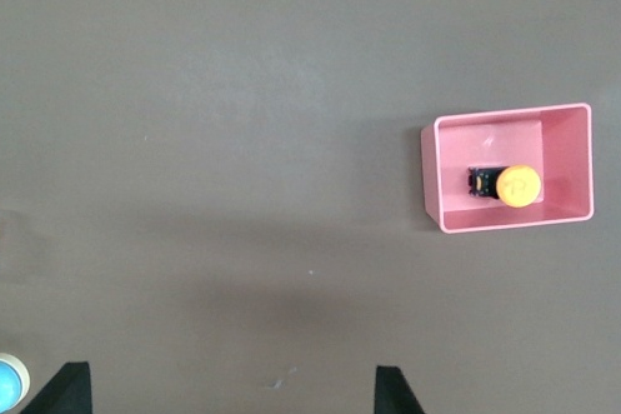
> By how much should the gripper move forward to bring its tips level with the yellow button? Give it in cm. Roughly is fine.
28cm.
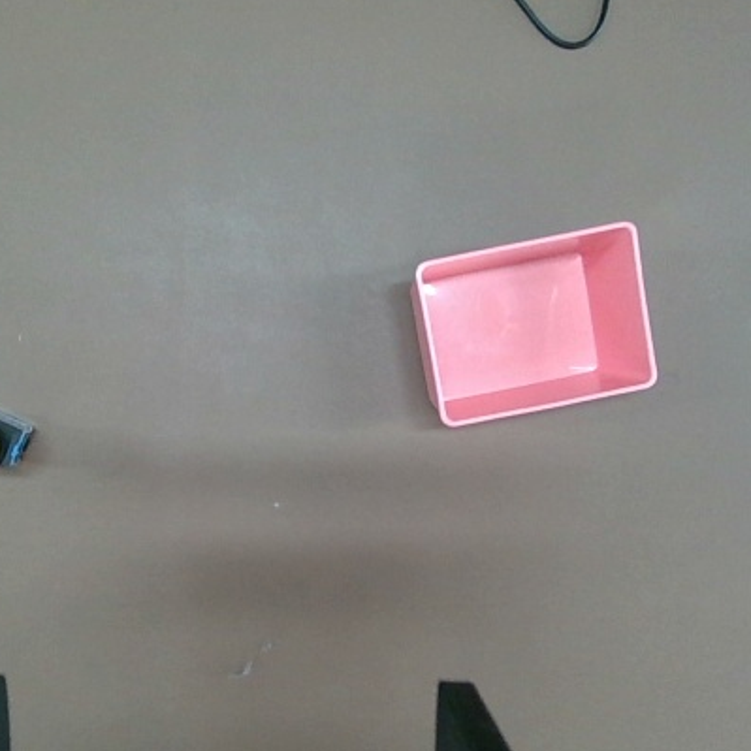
> By how much should the gripper move forward to bring its tips level with the pink box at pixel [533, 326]? Give it in cm. Roughly is fine.
39cm.
